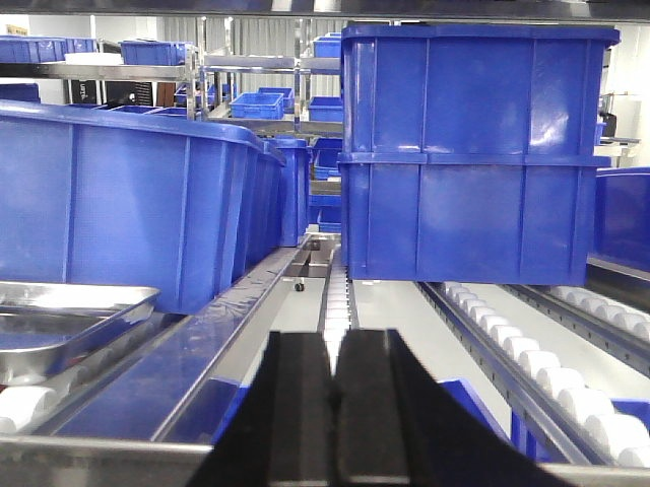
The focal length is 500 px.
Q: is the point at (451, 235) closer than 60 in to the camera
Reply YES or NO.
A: YES
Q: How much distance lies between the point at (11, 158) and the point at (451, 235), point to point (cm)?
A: That's roughly 49.1 cm.
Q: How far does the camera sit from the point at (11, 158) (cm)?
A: Approximately 42.7 cm.
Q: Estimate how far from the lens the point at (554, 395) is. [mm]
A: It's 337 mm away.
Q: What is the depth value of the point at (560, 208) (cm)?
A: 64.7 cm or so.
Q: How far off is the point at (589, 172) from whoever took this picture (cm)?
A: Somewhere near 63.6 cm.
